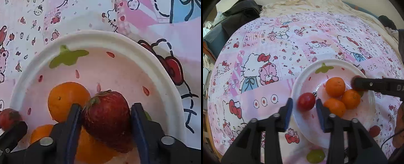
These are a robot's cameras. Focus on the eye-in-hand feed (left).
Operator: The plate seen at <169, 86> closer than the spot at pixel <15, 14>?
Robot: Yes
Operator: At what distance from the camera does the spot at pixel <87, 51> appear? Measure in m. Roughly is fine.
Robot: 0.17m
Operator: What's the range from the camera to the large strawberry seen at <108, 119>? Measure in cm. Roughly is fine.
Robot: 11cm
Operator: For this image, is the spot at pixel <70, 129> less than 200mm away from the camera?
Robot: Yes
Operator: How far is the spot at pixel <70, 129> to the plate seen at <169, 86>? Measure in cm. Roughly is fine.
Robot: 8cm
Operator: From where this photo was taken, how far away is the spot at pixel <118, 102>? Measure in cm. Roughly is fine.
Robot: 11cm
